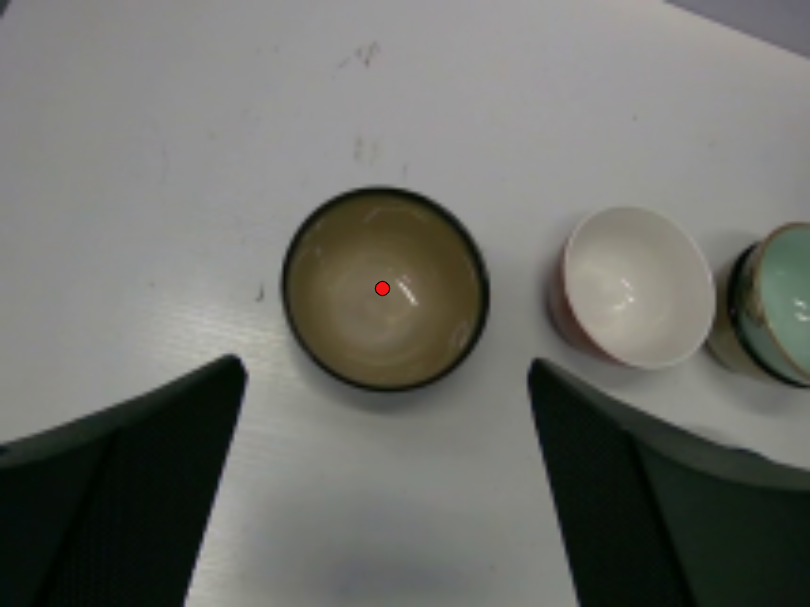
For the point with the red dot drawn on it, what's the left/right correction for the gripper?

1.0 centimetres left

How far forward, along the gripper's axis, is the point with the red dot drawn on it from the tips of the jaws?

approximately 14.4 centimetres

